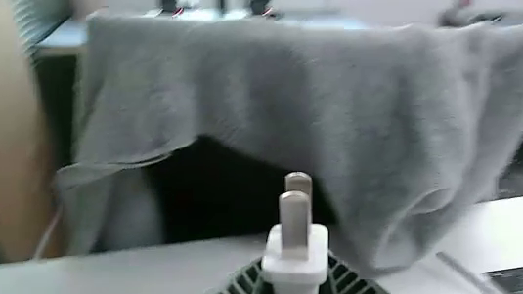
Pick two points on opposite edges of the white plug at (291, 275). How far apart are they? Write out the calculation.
Physical size ≈ 1.6 cm
Opposite edges: (262, 272), (325, 280)
Size in pixels = √((325 - 262)² + (280 - 272)²) = 64 px
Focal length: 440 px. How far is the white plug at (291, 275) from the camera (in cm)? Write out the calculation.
Distance from the camera = focal length × physical size / size in pixels = 440 × 1.6 / 64 = 11.0 cm
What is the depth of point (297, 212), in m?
0.113
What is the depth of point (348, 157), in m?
0.404
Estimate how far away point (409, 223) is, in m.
0.460
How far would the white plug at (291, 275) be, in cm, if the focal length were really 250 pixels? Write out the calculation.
Distance from the camera = focal length × physical size / size in pixels = 250 × 1.6 / 64 = 6.2 cm
